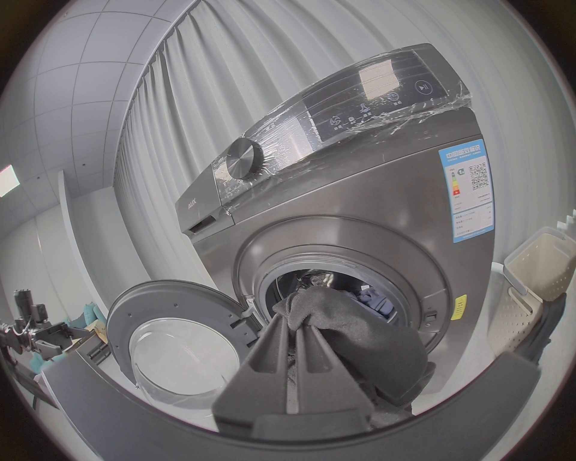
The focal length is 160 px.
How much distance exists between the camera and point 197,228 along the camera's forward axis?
1.108 feet

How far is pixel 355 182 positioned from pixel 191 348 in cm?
48.3

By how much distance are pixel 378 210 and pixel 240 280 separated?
0.318m

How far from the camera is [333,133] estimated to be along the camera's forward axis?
0.146 metres

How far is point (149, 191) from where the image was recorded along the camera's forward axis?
137.3cm

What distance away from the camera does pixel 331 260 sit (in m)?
0.222

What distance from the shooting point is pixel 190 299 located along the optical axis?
0.293m

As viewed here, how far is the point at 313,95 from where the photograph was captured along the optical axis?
0.146 m

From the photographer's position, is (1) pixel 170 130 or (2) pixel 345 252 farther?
(1) pixel 170 130

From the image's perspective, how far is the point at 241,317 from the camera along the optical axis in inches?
13.61

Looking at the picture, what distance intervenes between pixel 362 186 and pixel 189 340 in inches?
18.27

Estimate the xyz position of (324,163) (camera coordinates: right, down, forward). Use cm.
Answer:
(4.2, -7.6, 16.7)

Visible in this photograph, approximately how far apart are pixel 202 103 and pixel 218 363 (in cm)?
131.2

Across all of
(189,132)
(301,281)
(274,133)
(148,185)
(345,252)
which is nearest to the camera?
(274,133)

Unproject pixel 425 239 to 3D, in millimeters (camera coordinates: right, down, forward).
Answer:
(165, 11, 149)

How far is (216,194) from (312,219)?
6.80 inches

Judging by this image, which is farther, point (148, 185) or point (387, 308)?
point (148, 185)

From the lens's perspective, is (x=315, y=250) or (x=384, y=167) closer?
(x=384, y=167)

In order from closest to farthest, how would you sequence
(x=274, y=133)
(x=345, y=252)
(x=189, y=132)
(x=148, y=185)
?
(x=274, y=133)
(x=345, y=252)
(x=189, y=132)
(x=148, y=185)

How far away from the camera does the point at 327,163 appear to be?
6.51 inches

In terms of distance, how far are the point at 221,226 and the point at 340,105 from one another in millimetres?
272

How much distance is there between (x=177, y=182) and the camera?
3.466 ft

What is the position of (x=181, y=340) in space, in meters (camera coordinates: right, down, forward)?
(-0.254, 0.263, 0.278)
